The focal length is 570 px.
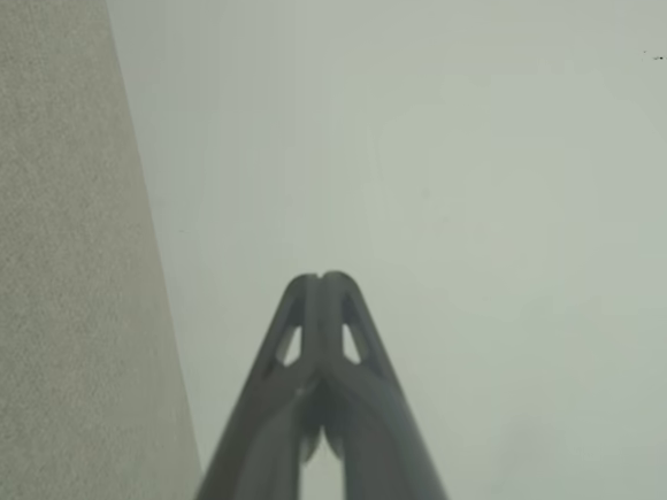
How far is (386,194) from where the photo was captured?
604 millimetres

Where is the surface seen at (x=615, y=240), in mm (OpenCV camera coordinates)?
(310, -10, 610)

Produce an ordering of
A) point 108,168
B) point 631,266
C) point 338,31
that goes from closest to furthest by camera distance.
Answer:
point 108,168 → point 338,31 → point 631,266

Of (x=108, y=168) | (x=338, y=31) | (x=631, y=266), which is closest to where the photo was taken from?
(x=108, y=168)

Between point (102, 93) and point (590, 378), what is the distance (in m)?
0.643

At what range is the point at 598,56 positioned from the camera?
528mm

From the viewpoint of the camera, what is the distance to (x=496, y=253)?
2.057ft

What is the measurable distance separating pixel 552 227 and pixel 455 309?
0.146m

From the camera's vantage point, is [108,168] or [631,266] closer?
[108,168]

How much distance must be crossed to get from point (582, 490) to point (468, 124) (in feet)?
1.846

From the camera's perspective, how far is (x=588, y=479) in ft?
2.544

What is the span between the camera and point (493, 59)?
538 mm

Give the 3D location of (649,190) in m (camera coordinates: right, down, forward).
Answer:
(0.332, -0.063, 0.581)

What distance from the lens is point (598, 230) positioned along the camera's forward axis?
1.988 feet

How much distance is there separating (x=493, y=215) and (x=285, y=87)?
0.846 ft

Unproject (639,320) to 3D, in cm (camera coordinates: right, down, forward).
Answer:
(36.2, 8.3, 65.4)

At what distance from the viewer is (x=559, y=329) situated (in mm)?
668

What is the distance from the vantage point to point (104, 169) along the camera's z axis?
0.322m

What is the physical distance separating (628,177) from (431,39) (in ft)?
0.824

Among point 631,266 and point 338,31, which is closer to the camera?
point 338,31

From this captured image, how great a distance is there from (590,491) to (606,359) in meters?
0.236

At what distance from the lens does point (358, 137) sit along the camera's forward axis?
22.61 inches
